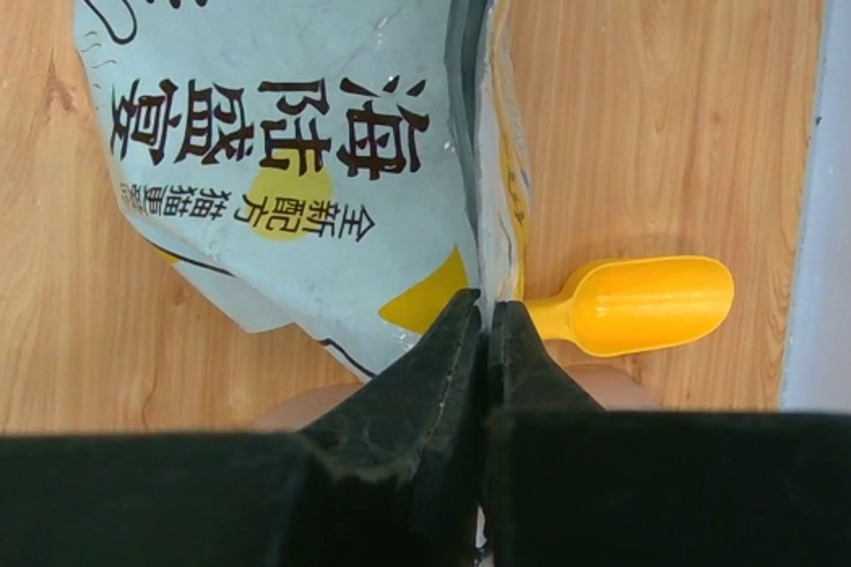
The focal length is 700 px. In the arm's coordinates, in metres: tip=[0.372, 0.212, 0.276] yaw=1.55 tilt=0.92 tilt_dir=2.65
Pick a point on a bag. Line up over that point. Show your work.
Bag: pixel (293, 4)
Spot straight below the gripper: (265, 223)
Gap right in the picture ≈ -0.029 m, after correcting for the viewing angle (in raw pixels, the point is right of the landing spot)
Gap up in the picture ≈ 0.069 m
Picture right, in the arm's axes = (cos(yaw), sin(yaw)) = (cos(1.55), sin(1.55)) = (0.021, 1.000)
Picture up, in the arm's axes = (-sin(yaw), cos(yaw)) = (-1.000, 0.021)
Move = gap right × picture right + gap up × picture up = -0.029 × (0.021, 1.000) + 0.069 × (-1.000, 0.021) = (-0.070, -0.028) m
Target = tip + move = (0.372, 0.212) + (-0.070, -0.028) = (0.302, 0.184) m
Distance to move = √((-0.070)² + (-0.028)²) = 0.075 m
Already lined up (within 0.02 m)? 0.075 ≥ 0.02, so no
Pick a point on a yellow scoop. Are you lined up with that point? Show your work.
Yellow scoop: pixel (637, 304)
Spot straight below the gripper: (265, 223)
Gap right in the picture ≈ 0.207 m
Gap up in the picture ≈ -0.056 m
Picture right, in the arm's axes = (cos(yaw), sin(yaw)) = (cos(1.55), sin(1.55)) = (0.021, 1.000)
Picture up, in the arm's axes = (-sin(yaw), cos(yaw)) = (-1.000, 0.021)
Move = gap right × picture right + gap up × picture up = 0.207 × (0.021, 1.000) + (-0.056) × (-1.000, 0.021) = (0.060, 0.206) m
Target = tip + move = (0.372, 0.212) + (0.060, 0.206) = (0.432, 0.418) m
Distance to move = √(0.060² + 0.206²) = 0.215 m
Lined up (within 0.02 m)? 0.215 ≥ 0.02, so no
